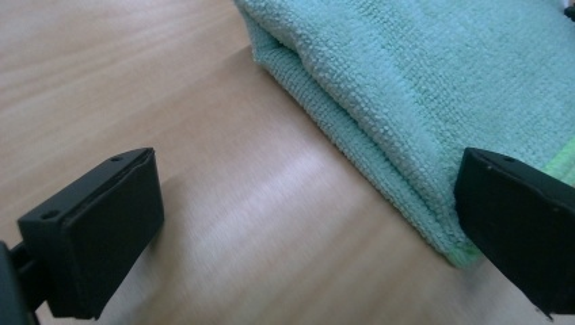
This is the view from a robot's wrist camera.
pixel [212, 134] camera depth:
10.8 cm
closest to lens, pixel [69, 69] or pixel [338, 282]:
Pixel [338, 282]
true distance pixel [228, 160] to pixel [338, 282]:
5.4 cm
